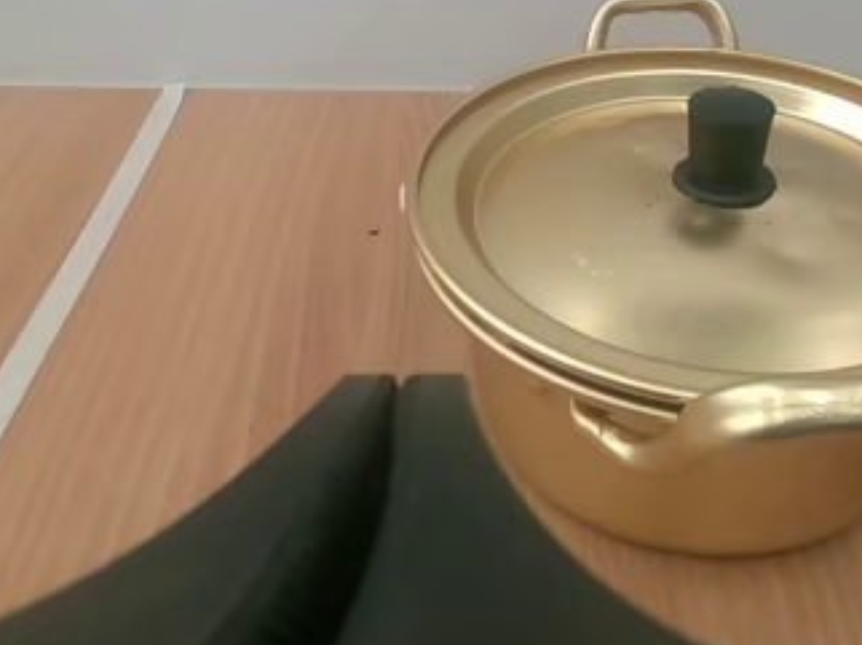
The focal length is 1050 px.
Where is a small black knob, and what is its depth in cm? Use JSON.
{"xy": [726, 148], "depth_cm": 27.3}
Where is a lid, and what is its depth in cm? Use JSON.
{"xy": [590, 226], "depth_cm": 27.5}
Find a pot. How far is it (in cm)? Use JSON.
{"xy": [721, 397], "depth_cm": 20.2}
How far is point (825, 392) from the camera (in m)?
0.194
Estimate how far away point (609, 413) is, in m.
0.238
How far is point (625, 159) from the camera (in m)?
0.302
